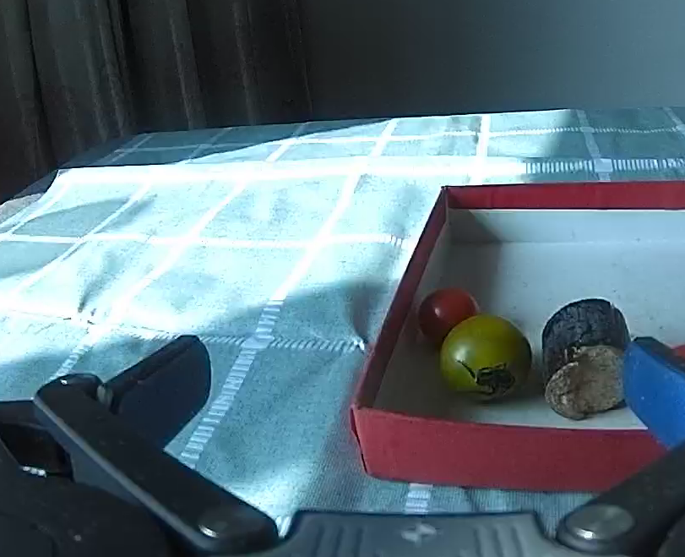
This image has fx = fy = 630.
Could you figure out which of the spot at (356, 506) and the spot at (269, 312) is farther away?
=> The spot at (269, 312)
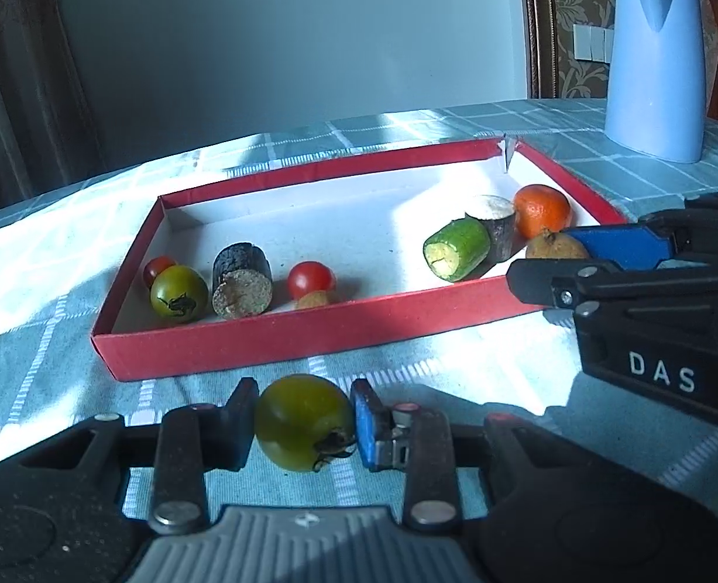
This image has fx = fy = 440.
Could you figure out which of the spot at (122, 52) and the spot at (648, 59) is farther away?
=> The spot at (122, 52)
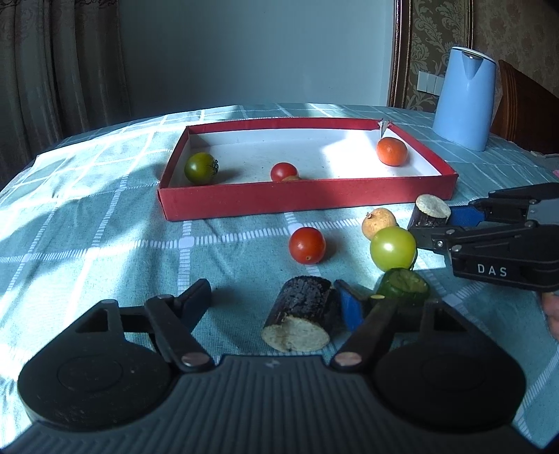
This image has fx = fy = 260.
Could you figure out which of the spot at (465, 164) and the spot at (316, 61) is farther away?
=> The spot at (316, 61)
